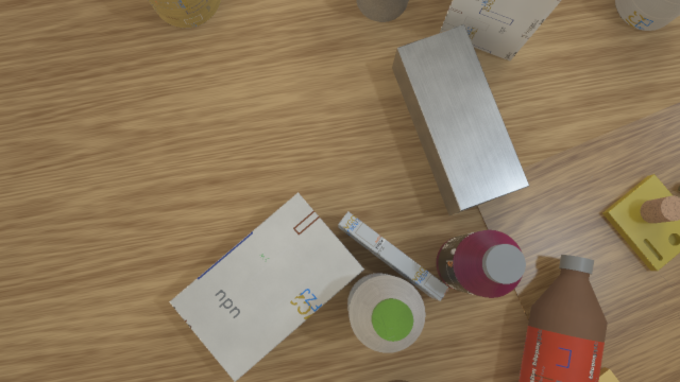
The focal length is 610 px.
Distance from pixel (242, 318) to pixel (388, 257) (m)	0.144
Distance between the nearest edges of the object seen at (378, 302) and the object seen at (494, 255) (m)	0.037
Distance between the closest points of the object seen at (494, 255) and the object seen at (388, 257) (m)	0.005
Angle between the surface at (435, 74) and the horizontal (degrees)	0
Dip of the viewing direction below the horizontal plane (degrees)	83
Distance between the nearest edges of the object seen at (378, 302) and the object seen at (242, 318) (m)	0.006
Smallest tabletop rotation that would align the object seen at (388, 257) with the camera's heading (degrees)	52
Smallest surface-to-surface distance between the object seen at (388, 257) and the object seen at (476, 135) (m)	0.062
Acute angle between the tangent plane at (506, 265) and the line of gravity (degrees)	90
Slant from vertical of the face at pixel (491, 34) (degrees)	0
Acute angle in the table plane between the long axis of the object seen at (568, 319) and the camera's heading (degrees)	12
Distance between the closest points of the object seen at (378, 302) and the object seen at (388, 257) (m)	0.006
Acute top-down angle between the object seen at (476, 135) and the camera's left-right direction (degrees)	70
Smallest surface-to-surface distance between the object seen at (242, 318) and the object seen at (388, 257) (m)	0.009
